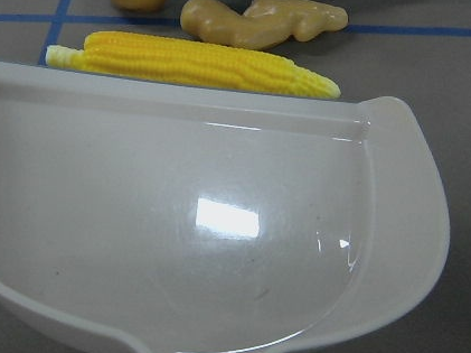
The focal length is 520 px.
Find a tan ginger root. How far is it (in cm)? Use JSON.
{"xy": [272, 19], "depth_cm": 40.2}
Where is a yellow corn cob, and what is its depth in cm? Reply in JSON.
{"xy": [156, 58], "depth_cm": 35.0}
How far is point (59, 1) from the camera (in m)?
0.470
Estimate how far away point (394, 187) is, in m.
0.244
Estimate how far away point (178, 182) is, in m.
0.255
